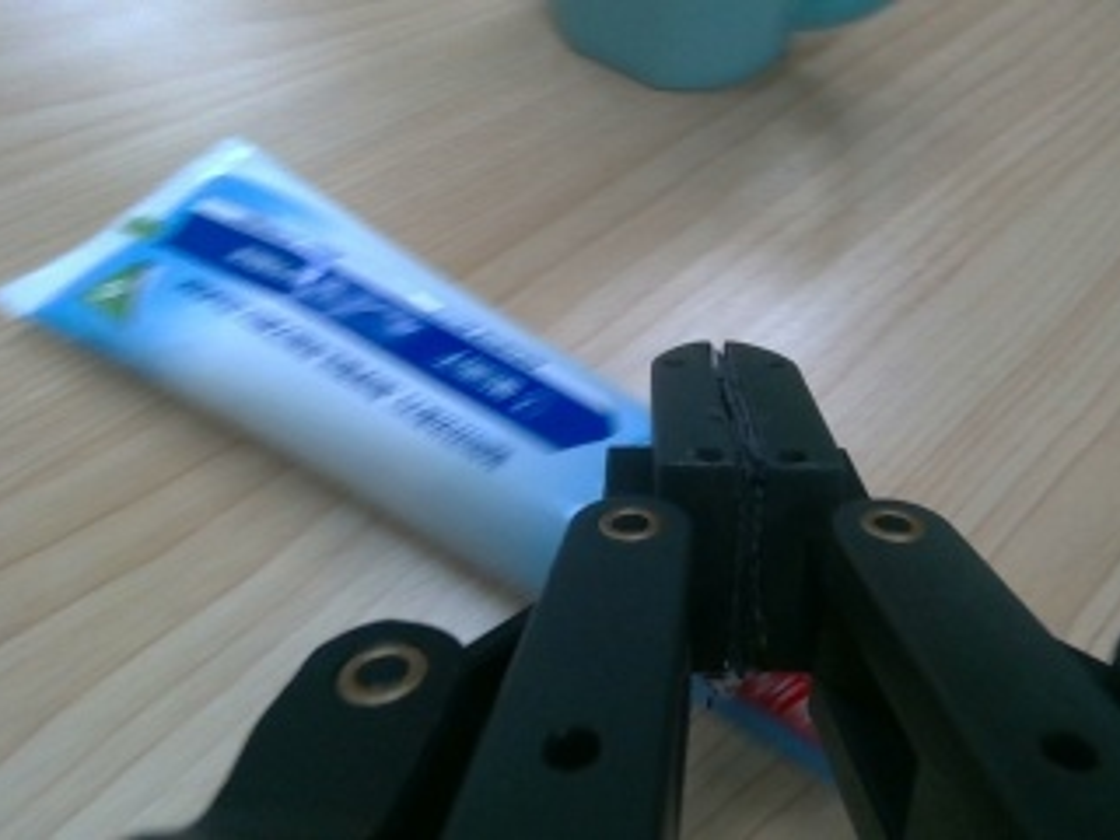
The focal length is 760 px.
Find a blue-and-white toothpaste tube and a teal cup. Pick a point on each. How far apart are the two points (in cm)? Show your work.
Blue-and-white toothpaste tube: at (239, 288), depth ≈ 14.1 cm
Teal cup: at (691, 43), depth ≈ 19.0 cm
Difference across the image ≈ 11.1 cm
Depth difference = 19.0 - 14.1 = 4.9 cm
Total distance = √(difference across the image² + depth difference²) = √(11.1² + 4.9²) = 12.1 cm
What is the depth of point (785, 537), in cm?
8.6
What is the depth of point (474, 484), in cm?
12.1
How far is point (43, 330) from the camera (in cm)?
15.5
